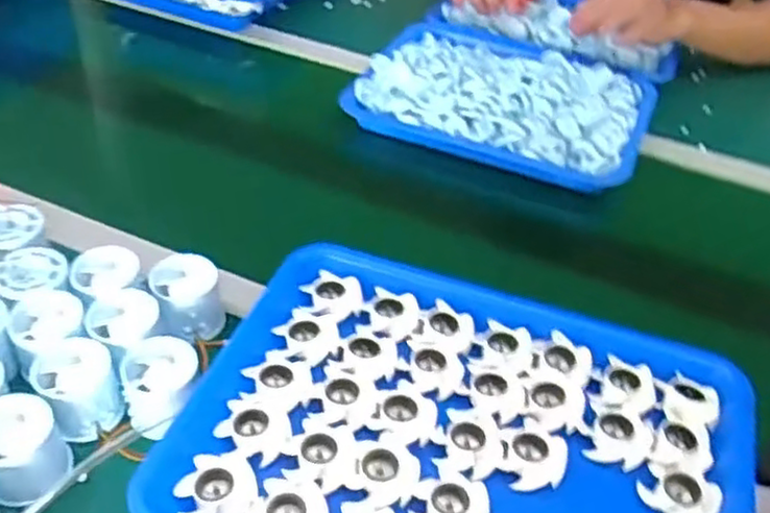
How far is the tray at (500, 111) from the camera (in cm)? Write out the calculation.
Endpoints: (354, 78), (637, 161)
True size: about 35.7 cm
Size in pixels = sqrt((637 - 354)^2 + (161 - 78)^2) = 295 px
Focal length: about 750 px
Distance = focal length * true size / size in pixels = 750 * 35.7 / 295 = 90.8 cm
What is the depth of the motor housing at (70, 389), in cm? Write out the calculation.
Endpoints: (54, 344), (110, 430)
True size: about 7.4 cm
Size in pixels = sqrt((110 - 54)^2 + (430 - 344)^2) = 103 px
Distance = focal length * true size / size in pixels = 750 * 7.4 / 103 = 53.9 cm
